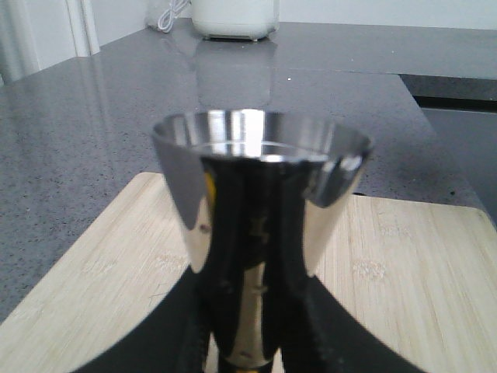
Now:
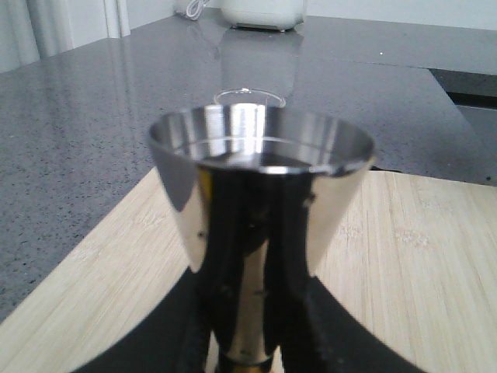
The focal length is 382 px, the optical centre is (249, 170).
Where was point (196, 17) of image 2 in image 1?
[168, 29]
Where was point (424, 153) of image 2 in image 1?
[390, 169]
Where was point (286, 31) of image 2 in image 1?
[258, 40]
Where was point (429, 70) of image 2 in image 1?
[399, 75]
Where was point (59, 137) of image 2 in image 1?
[18, 173]
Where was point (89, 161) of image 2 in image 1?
[48, 198]
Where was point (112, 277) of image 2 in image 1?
[58, 337]
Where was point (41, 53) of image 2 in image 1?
[5, 77]
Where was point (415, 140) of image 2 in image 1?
[382, 154]
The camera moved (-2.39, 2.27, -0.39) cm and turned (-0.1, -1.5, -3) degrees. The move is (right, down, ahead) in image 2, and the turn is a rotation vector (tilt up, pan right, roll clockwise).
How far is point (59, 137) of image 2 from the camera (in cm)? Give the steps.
Match in image 1: (18, 173)
Lens distortion: small
Without the rotation = (18, 173) rotated by (0.1, 1.5, 3) degrees = (32, 161)
Shift in x = 32 − 59 = -27 px
Pixels from centre = 32 − 249 = -217 px
Depth = (focal length × move right − pixels from centre × move ahead) / shift = (382 × (-2.39) − (-217) × (-0.39)) / (-27) = (-912.98 − 84.63) / (-27) = -997.61 / (-27) = 36.9 cm
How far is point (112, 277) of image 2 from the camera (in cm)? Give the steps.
Match in image 1: (58, 337)
Lens distortion: small
Without the rotation = (58, 337) rotated by (0.1, 1.5, 3) degrees = (62, 324)
Shift in x = 62 − 112 = -50 px
Pixels from centre = 62 − 249 = -187 px
Depth = (focal length × move right − pixels from centre × move ahead) / shift = (382 × (-2.39) − (-187) × (-0.39)) / (-50) = (-912.98 − 72.93) / (-50) = -985.91 / (-50) = 19.7 cm
